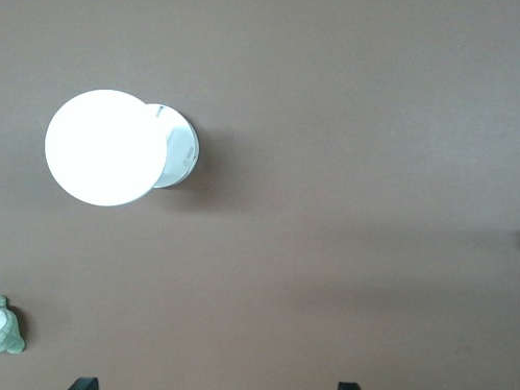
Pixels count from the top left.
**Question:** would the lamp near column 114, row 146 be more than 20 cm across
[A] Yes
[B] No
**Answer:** [B] No

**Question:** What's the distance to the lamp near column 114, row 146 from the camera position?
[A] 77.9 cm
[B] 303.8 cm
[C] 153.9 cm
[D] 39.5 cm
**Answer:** [D] 39.5 cm

